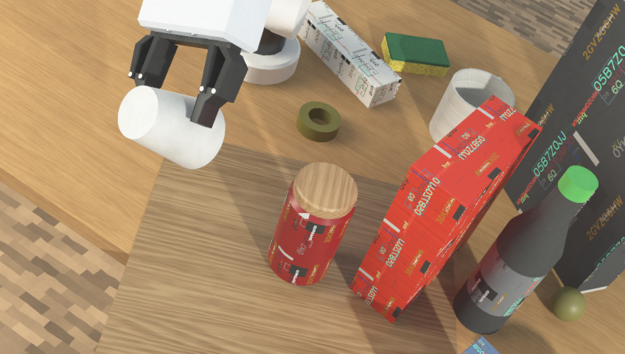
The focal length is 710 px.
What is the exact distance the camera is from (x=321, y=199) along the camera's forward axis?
67.4 centimetres

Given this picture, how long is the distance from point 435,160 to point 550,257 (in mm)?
153

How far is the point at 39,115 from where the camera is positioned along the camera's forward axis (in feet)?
2.74

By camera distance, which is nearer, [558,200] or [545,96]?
[558,200]

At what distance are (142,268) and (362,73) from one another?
0.42 metres

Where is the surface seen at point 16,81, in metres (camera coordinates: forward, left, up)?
(0.863, 0.361, 0.116)

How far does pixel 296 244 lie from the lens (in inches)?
27.93

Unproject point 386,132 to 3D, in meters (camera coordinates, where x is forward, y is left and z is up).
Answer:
(0.964, -0.101, 0.061)

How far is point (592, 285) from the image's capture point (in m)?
0.85

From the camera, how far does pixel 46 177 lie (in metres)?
0.78

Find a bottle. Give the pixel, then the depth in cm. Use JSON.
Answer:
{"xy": [522, 255], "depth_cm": 68.0}

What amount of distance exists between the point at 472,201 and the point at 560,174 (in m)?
0.27

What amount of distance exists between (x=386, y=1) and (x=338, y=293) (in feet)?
1.96

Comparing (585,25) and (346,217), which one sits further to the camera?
(585,25)

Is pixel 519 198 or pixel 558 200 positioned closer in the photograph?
pixel 558 200

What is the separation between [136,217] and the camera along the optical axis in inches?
30.43

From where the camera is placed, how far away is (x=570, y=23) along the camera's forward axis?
2922 millimetres

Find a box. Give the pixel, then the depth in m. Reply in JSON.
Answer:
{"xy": [442, 205], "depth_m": 0.630}

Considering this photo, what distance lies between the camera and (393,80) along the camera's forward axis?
3.211 feet
